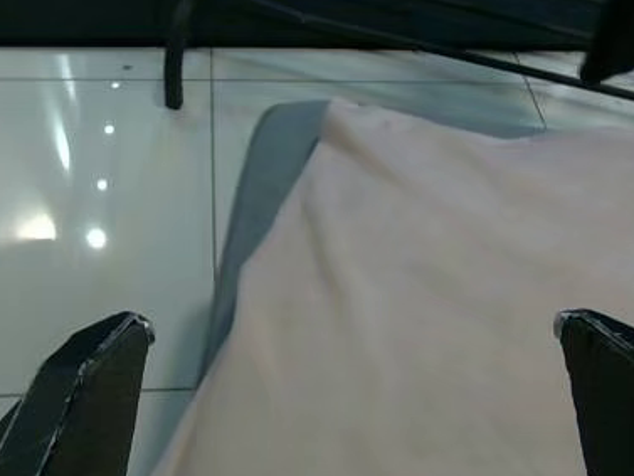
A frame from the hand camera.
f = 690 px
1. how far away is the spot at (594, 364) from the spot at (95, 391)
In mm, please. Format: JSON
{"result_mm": 71}
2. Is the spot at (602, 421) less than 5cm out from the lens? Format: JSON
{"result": false}
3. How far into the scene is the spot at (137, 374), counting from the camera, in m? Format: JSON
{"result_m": 0.11}
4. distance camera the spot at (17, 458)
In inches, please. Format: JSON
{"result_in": 3}
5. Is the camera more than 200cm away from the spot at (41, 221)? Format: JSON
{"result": false}
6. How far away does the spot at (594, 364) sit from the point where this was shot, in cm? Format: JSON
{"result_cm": 10}
